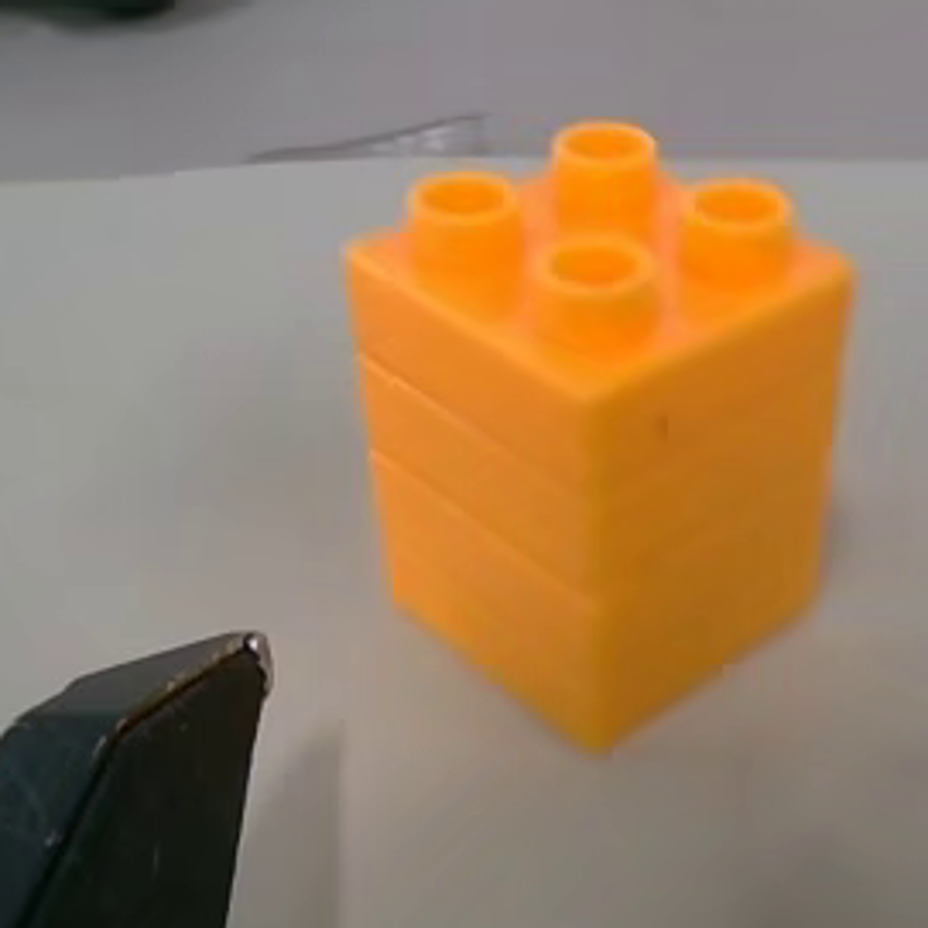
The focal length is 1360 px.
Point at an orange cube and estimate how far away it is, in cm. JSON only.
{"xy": [597, 422], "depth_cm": 10.2}
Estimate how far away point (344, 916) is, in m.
0.107
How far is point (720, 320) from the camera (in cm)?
10.8
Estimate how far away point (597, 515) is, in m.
0.107
